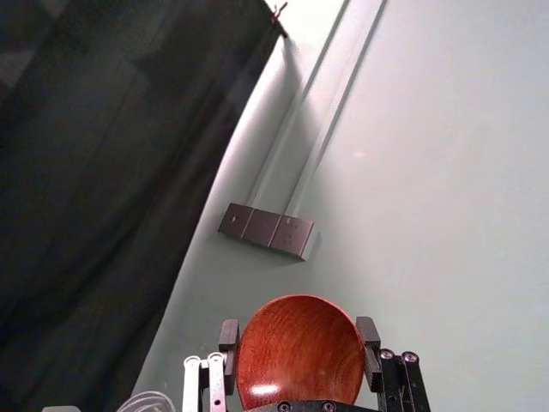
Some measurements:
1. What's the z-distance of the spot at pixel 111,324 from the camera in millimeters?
823
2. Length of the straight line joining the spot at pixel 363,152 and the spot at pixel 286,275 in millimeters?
358
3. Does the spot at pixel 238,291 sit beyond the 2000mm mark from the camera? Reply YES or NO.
NO
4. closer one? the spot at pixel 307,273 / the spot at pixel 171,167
spot at pixel 307,273
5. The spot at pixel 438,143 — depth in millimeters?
764
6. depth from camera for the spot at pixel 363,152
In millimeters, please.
845
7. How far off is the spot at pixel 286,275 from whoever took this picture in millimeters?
801
